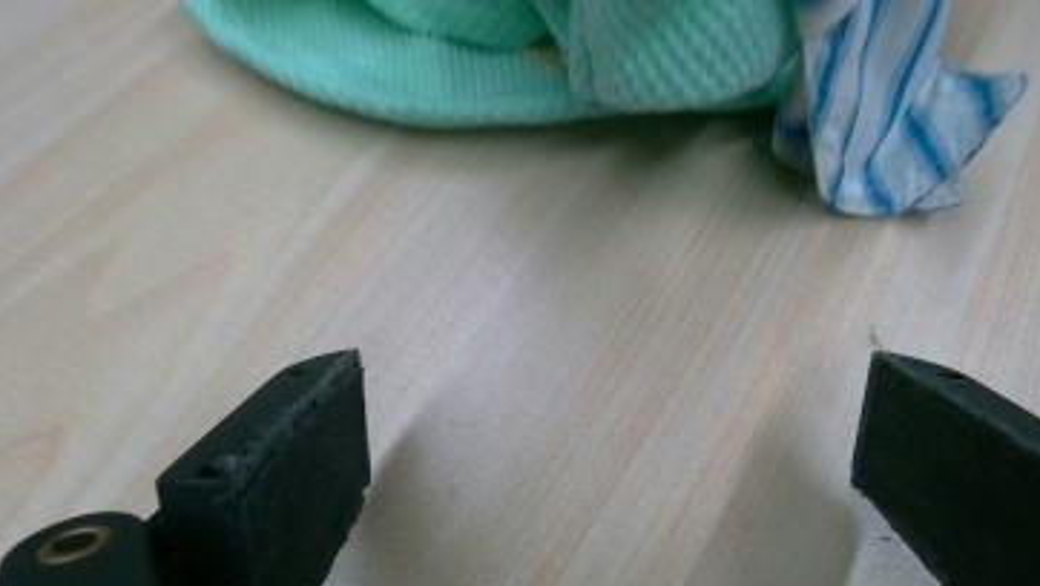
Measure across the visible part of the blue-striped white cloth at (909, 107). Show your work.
True span ≈ 4.5 cm
Edges: (780, 107), (1009, 107)
Span in the image = 1009 - 780 = 229 px
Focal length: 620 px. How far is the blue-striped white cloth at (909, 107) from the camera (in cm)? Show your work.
Distance = focal length × true span / span in the image = 620 × 4.5 / 229 = 12.2 cm
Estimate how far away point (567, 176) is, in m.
0.13
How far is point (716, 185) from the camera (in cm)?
13.2
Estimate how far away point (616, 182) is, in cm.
13.3
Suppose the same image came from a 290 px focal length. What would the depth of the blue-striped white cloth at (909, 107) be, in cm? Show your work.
Distance = focal length × true span / span in the image = 290 × 4.5 / 229 = 5.7 cm
